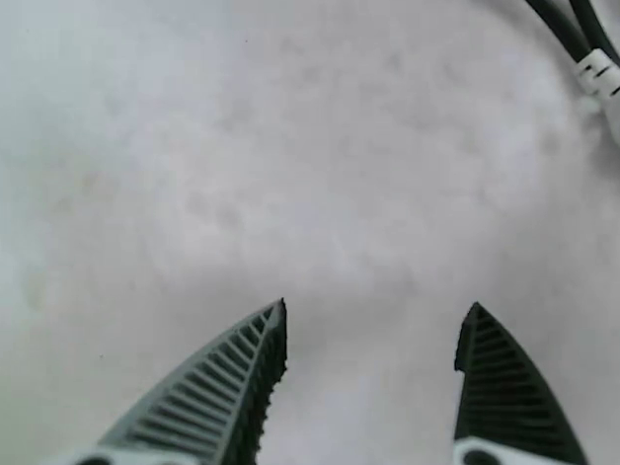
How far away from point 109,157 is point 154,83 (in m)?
0.03

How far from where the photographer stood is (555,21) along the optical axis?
0.14m

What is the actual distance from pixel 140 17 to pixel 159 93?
0.03 metres

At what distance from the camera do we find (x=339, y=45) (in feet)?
0.50

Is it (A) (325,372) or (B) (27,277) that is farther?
(B) (27,277)

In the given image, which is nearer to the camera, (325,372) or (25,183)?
(325,372)

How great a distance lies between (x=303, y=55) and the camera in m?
0.16

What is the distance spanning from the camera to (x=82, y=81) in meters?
0.17

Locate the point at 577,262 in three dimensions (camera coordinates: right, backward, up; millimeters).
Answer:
(82, -138, -9)

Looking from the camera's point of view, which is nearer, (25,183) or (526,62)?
(526,62)

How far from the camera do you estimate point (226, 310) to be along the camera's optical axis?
0.517ft

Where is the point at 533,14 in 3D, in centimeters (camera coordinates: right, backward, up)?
(7.1, -14.2, 6.9)

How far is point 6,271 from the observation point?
6.85 inches

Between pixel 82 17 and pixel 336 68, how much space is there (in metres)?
0.10

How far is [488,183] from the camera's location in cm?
14.3

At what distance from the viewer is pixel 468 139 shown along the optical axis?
5.70 inches

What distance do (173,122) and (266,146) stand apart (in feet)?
0.12
